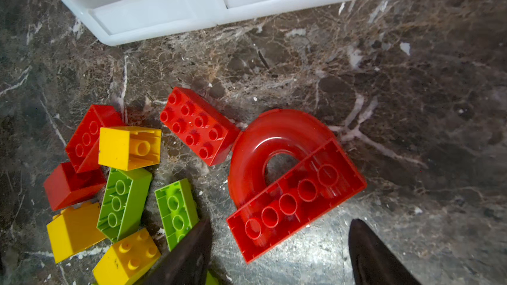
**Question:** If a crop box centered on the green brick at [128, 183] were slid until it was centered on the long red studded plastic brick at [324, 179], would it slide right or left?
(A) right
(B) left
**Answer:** (A)

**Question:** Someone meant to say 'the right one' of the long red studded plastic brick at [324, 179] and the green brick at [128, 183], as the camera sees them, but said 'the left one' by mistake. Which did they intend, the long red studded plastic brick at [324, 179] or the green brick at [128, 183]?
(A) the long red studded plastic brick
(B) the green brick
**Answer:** (A)

